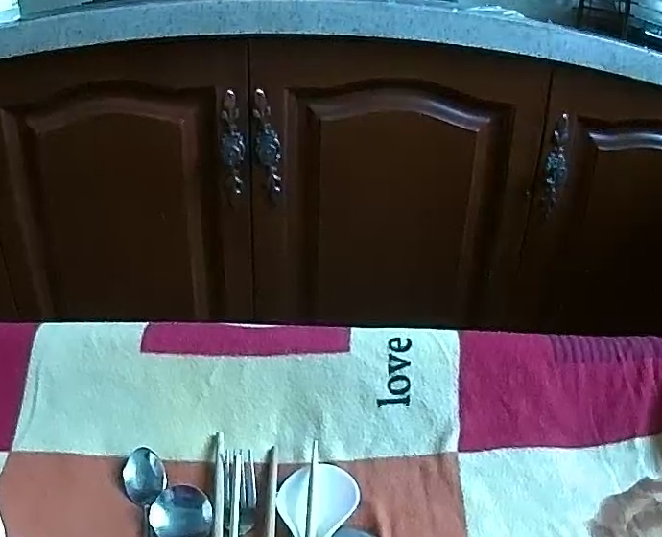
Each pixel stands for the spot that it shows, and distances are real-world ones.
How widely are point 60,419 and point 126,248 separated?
0.463 m

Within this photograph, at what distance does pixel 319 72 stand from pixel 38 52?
1.192ft

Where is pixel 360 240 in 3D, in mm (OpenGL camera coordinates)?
(42, 41, -847)

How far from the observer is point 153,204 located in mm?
808

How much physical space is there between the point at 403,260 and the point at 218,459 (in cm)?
53.3

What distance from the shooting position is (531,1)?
1190mm

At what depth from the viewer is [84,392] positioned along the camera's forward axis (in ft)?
1.366

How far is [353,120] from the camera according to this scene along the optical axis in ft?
2.507

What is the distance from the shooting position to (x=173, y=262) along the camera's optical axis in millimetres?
851

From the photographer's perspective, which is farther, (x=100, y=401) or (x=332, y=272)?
(x=332, y=272)

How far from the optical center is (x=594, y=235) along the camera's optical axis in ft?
2.776

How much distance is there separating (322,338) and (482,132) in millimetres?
458

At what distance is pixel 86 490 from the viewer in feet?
1.191

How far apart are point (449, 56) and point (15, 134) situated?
591 mm

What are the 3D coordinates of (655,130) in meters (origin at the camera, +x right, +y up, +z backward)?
(0.477, 0.224, -0.770)

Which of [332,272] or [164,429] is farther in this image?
[332,272]

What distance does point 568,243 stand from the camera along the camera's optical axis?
852mm

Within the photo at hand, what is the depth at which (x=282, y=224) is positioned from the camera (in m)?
0.832

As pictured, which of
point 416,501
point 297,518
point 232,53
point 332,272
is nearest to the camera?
point 297,518

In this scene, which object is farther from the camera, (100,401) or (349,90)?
(349,90)

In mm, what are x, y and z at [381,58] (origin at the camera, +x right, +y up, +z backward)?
(66, 270, -725)

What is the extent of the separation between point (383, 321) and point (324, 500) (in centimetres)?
56.4

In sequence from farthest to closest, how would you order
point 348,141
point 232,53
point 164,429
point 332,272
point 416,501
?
point 332,272 → point 348,141 → point 232,53 → point 164,429 → point 416,501
